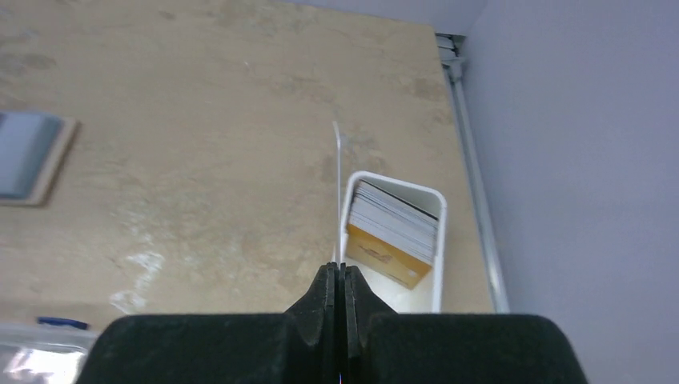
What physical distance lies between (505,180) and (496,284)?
0.447 feet

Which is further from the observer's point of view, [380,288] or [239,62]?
[239,62]

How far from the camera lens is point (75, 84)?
1.306ft

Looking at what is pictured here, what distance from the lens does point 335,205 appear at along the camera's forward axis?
0.388m

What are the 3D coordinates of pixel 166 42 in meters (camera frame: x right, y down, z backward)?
(-0.236, -0.202, -0.453)

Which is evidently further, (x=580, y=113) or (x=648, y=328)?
(x=580, y=113)

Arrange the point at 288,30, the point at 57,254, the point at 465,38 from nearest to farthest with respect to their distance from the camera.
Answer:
the point at 57,254
the point at 288,30
the point at 465,38

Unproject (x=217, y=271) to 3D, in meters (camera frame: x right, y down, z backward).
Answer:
(-0.122, 0.072, -0.331)

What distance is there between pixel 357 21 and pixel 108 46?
348 mm

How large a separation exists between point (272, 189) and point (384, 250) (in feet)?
0.470

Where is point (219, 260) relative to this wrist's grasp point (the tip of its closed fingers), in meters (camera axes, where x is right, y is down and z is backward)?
(-0.120, 0.027, -0.191)

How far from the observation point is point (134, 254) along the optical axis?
32.5cm

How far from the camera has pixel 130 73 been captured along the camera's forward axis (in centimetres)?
42.0

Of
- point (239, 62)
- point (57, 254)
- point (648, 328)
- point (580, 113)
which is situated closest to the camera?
point (648, 328)

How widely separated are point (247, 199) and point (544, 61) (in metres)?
0.369

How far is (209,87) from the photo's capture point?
0.432m

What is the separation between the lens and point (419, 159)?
44.0 cm

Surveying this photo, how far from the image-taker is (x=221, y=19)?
0.491m

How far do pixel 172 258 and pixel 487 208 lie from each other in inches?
14.53

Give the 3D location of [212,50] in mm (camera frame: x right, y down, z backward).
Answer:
(-178, -194, -461)

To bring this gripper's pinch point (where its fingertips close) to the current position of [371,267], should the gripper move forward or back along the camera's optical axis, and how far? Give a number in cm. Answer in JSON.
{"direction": "forward", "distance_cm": 20.8}

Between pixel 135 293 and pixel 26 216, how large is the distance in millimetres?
131

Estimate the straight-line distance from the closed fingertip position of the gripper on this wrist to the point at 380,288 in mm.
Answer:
214

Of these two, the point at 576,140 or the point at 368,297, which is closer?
the point at 368,297

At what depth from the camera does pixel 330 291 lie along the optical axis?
11.1 cm

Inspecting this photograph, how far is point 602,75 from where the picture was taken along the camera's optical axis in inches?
12.43

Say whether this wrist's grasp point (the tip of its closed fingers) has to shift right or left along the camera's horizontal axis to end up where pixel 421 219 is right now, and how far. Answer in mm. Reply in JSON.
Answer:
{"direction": "right", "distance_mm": 75}
